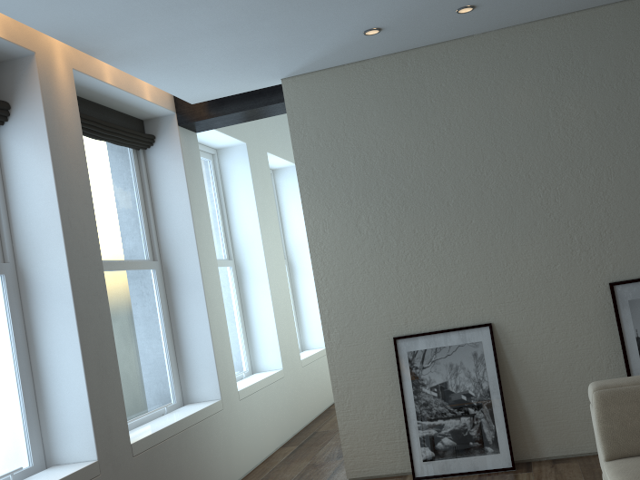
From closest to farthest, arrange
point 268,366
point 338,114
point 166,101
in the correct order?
point 338,114 → point 166,101 → point 268,366

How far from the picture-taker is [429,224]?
18.8 feet

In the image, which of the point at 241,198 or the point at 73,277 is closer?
the point at 73,277

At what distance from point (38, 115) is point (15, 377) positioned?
147 cm

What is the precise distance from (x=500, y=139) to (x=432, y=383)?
1.77 m

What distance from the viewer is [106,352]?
475cm

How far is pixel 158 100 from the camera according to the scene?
619 cm

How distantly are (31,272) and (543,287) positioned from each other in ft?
10.9

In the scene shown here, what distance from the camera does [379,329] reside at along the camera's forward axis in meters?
5.79

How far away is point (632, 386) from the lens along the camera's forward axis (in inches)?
157

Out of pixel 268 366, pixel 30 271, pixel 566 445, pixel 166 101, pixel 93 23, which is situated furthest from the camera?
pixel 268 366

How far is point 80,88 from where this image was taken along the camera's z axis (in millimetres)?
5405

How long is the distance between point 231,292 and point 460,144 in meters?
3.21

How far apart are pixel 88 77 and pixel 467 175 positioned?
2637mm

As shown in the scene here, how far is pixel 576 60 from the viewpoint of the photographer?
5.52m

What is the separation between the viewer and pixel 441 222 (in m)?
5.71

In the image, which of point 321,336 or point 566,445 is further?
point 321,336

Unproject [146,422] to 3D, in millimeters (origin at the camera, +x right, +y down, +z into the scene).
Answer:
(-1250, 1316, 5773)

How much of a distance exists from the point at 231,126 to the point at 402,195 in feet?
8.69

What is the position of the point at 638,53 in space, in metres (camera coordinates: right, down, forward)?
(2.13, -1.25, 5.42)

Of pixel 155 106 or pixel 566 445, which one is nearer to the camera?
pixel 566 445

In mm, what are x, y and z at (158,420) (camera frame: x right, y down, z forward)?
(-1152, 1288, 5709)

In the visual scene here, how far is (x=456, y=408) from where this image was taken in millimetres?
5546
